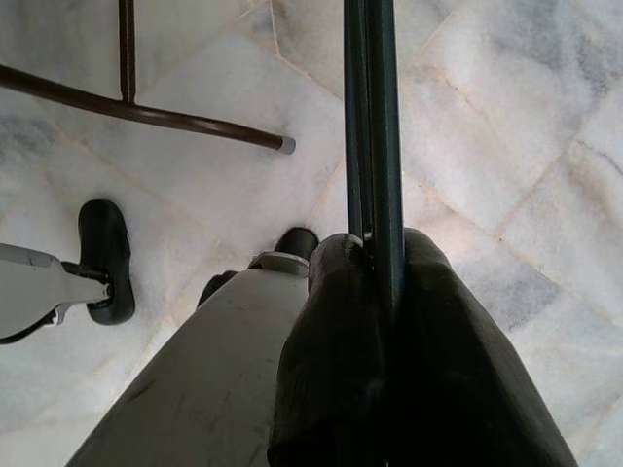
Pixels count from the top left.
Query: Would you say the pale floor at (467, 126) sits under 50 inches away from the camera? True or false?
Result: true
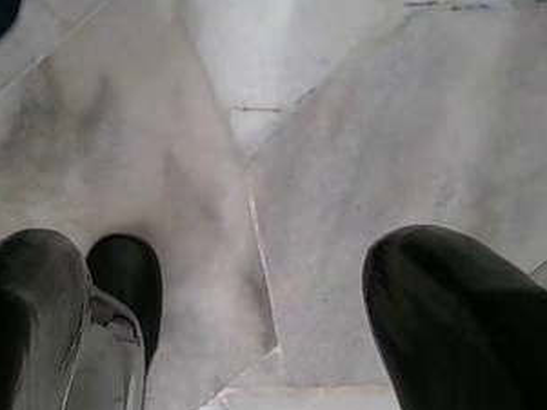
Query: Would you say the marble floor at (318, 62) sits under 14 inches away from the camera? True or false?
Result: false
